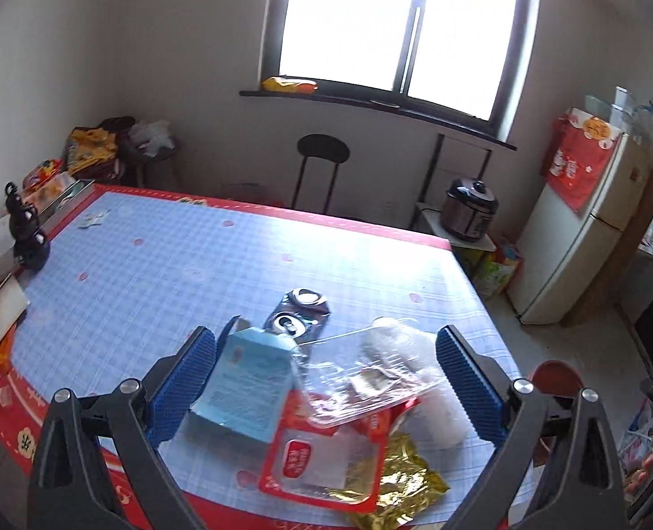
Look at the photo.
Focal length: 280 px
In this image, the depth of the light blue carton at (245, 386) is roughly 32.5 centimetres.
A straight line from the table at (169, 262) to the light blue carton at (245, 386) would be 32.8 centimetres long.
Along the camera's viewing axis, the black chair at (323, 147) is 116.6 centimetres out.
